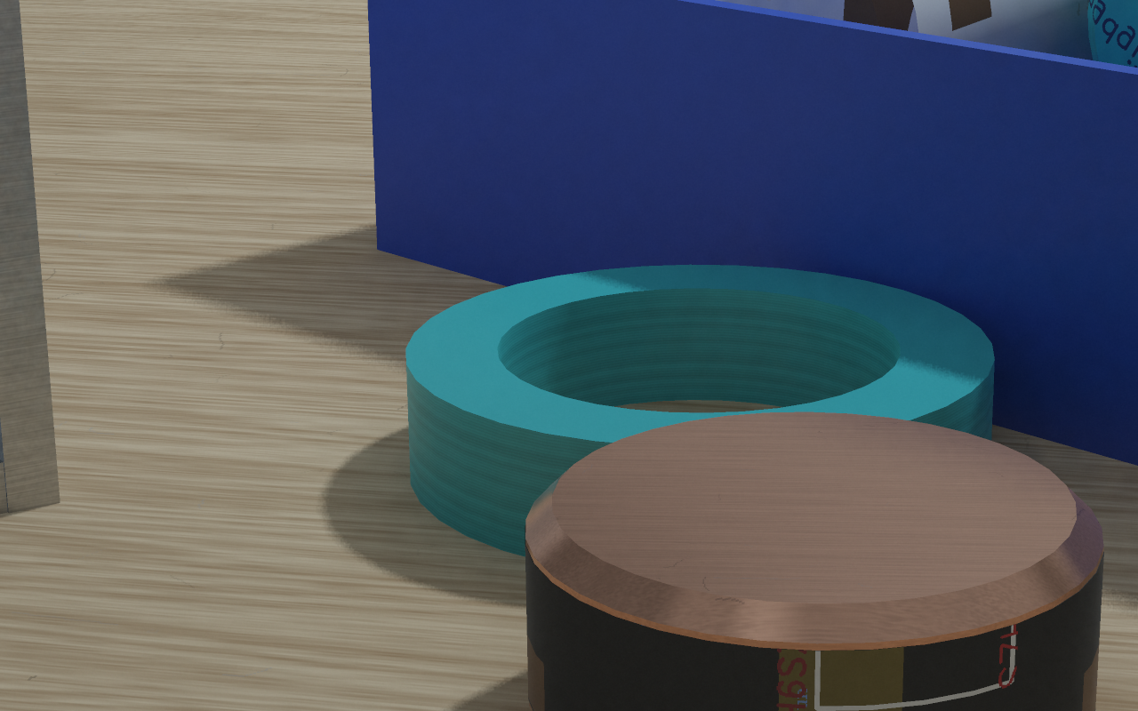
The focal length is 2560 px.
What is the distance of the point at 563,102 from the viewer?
579mm

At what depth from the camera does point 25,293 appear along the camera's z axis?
46.3 centimetres

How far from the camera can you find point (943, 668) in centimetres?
34.3

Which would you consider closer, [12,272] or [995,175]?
[12,272]

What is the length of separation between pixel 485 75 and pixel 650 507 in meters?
0.238

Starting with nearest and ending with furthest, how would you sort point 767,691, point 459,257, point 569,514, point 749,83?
point 767,691
point 569,514
point 749,83
point 459,257

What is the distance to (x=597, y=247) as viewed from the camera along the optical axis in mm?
582

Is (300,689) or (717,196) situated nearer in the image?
(300,689)

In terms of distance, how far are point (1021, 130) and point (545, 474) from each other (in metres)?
0.121

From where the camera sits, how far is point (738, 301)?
0.519 metres

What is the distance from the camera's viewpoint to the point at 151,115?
78.7 centimetres

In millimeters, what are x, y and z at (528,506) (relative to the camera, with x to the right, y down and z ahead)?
(-7, 26, 446)

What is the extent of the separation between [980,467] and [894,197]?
0.445 ft

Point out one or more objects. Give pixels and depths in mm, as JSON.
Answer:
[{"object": "can", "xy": [812, 572], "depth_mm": 352}]

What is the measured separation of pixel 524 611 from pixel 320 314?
17.7cm

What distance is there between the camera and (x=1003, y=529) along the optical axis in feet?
1.200

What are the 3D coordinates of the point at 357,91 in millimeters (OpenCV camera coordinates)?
(-67, -84, 817)

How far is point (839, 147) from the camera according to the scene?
20.59 inches
